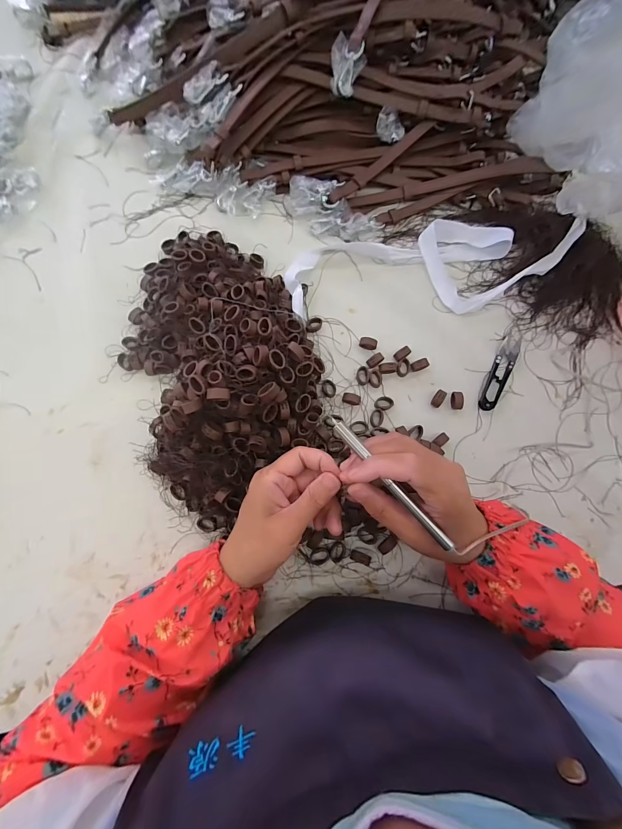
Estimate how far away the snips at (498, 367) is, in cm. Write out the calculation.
Edges: (517, 333), (481, 411)
Physical size ≈ 10.3 cm
Size in the image = √((517 − 481)² + (411 − 333)²) = 86 px
Focal length ≈ 320 px
Distance from the camera = focal length × physical size ÷ size in the image = 320 × 10.3 ÷ 86 = 38.3 cm
